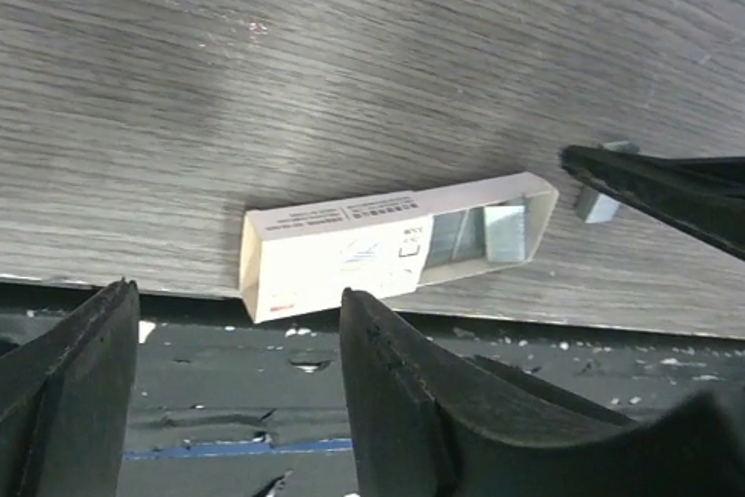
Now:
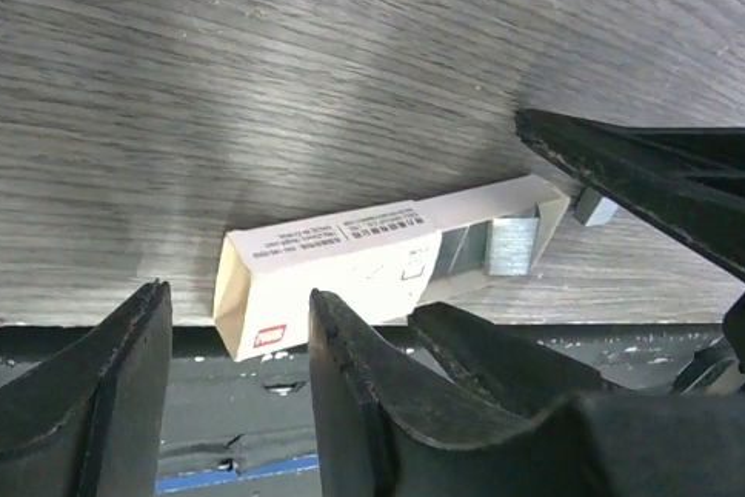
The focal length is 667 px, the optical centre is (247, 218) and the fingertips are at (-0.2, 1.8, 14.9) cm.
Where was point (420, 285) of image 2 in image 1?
[418, 263]
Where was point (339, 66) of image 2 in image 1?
[332, 72]
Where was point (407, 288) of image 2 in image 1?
[405, 265]
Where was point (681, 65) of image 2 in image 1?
[661, 73]
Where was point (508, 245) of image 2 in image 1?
[502, 232]
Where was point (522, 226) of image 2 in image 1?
[512, 215]
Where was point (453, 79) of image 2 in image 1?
[436, 83]
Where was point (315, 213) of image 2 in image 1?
[323, 198]
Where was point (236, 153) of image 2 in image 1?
[250, 143]
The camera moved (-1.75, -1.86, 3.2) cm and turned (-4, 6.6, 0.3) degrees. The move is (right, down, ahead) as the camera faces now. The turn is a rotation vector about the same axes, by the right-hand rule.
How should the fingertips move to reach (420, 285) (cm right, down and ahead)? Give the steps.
In image 1: (418, 263)
Lens distortion: small
With the camera's turn undone = (418, 263) rotated by (4, -6.6, -0.3) degrees = (338, 215)
Shift in x = 338 − 420 = -82 px
Pixels from centre = 338 − 247 = 91 px
Depth = (focal length × move right − pixels from centre × move ahead) / shift = (667 × (-1.75) − 91 × 3.2) / (-82) = (-1167.25 − 291.2) / (-82) = -1458.45 / (-82) = 17.8 cm
Right of the camera = (x − centre x) × depth / focal length = (420 − 247) × 17.8 / 667 = 4.6 cm
Down from the camera = (y − centre y) × depth / focal length = (285 − 218) × 17.8 / 667 = 1.8 cm
From the fingertips = (right, down, depth) − fingertips = (4.6, 1.8, 17.8) − (-0.2, 1.8, 14.9) = (4.8, 0.0, 2.9) cm
Between the fingers? no
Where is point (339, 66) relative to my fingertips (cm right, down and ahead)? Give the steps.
In image 1: (332, 72)
Lens distortion: small
With the camera's turn undone = (332, 72) rotated by (4, -6.6, -0.3) degrees = (255, 23)
Shift in x = 255 − 339 = -84 px
Pixels from centre = 255 − 247 = 8 px
Depth = (focal length × move right − pixels from centre × move ahead) / shift = (667 × (-1.75) − 8 × 3.2) / (-84) = (-1167.25 − 25.6) / (-84) = -1192.85 / (-84) = 14.2 cm
Right of the camera = (x − centre x) × depth / focal length = (339 − 247) × 14.2 / 667 = 2.0 cm
Down from the camera = (y − centre y) × depth / focal length = (66 − 218) × 14.2 / 667 = -3.2 cm
From the fingertips = (right, down, depth) − fingertips = (2.0, -3.2, 14.2) − (-0.2, 1.8, 14.9) = (2.2, -5.0, -0.7) cm
Between the fingers? no
